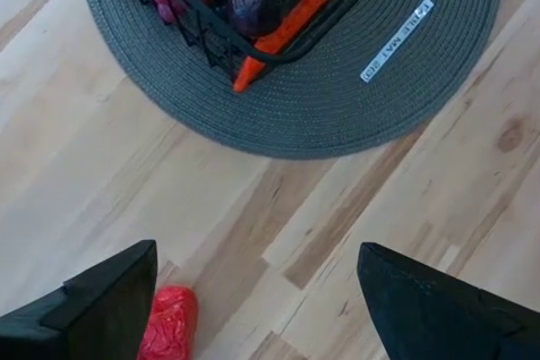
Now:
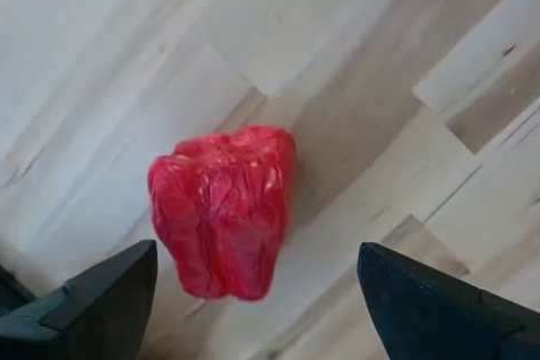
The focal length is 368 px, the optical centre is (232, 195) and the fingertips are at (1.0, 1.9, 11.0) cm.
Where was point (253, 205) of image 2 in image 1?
[169, 343]
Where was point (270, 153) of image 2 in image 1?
[177, 311]
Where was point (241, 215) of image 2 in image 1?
[163, 350]
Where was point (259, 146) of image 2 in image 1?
[172, 303]
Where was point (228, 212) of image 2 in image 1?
[155, 348]
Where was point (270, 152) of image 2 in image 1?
[177, 310]
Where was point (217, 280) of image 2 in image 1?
out of view
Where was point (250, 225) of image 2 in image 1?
[169, 355]
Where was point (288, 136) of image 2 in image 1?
[190, 292]
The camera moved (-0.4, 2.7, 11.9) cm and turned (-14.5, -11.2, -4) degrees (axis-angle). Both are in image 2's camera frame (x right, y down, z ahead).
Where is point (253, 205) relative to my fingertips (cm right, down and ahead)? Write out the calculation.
In image 1: (169, 343)
Lens distortion: small
Without the rotation = (169, 343) rotated by (14.5, 11.2, 4) degrees = (237, 239)
Shift in y = 239 − 205 = 34 px
Pixels from centre = 239 − 195 = 44 px
Depth = (focal length × move down − pixels from centre × move ahead) ÷ shift = (368 × 2.7 − 44 × 11.9) ÷ 34 = (993.6 − 523.6) ÷ 34 = 470 ÷ 34 = 13.8 cm
Right of the camera = (x − centre x) × depth ÷ focal length = (253 − 232) × 13.8 ÷ 368 = 0.8 cm
Down from the camera = (y − centre y) × depth ÷ focal length = (205 − 195) × 13.8 ÷ 368 = 0.4 cm
Offset = (right, down, depth) − fingertips = (0.8, 0.4, 13.8) − (1.0, 1.9, 11.0) = (-0.2, -1.5, 2.8) cm
If I closed now, would that point be between the fingertips? no
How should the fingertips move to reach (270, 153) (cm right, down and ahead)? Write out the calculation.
In image 1: (177, 311)
Lens distortion: small
Without the rotation = (177, 311) rotated by (14.5, 11.2, 4) degrees = (246, 212)
Shift in y = 212 − 153 = 59 px
Pixels from centre = 212 − 195 = 17 px
Depth = (focal length × move down − pixels from centre × move ahead) ÷ shift = (368 × 2.7 − 17 × 11.9) ÷ 59 = (993.6 − 202.3) ÷ 59 = 791.3 ÷ 59 = 13.4 cm
Right of the camera = (x − centre x) × depth ÷ focal length = (270 − 232) × 13.4 ÷ 368 = 1.4 cm
Down from the camera = (y − centre y) × depth ÷ focal length = (153 − 195) × 13.4 ÷ 368 = -1.5 cm
Offset = (right, down, depth) − fingertips = (1.4, -1.5, 13.4) − (1.0, 1.9, 11.0) = (0.4, -3.4, 2.4) cm
If I closed now, would that point be between the fingertips? no
